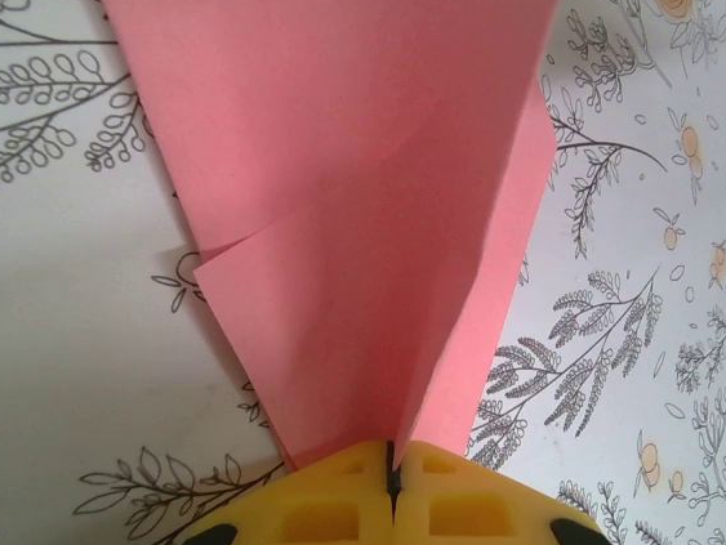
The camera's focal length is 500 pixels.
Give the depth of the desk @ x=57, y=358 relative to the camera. Roughly 2.8 inches.
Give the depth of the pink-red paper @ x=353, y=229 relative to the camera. Roughly 3.8 inches.
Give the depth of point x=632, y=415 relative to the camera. Roughly 5.8 inches.
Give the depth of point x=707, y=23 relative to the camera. Roughly 7.8 inches.
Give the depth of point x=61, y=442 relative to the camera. Roughly 2.7 inches.
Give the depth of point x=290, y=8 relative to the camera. Roughly 3.6 inches.
